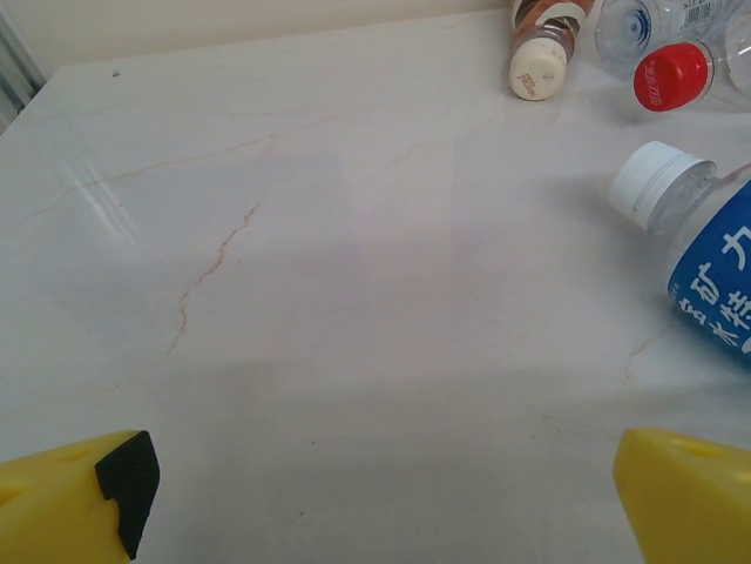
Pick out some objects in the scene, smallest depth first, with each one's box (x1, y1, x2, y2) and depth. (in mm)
- clear plastic bottle: [609, 142, 751, 355]; 168 mm
- clear plastic bottle: [634, 6, 751, 112]; 219 mm
- red cap plastic bottle: [634, 42, 712, 112]; 220 mm
- clear plastic bottle: [509, 0, 594, 101]; 271 mm
- clear plastic bottle: [596, 0, 743, 79]; 272 mm

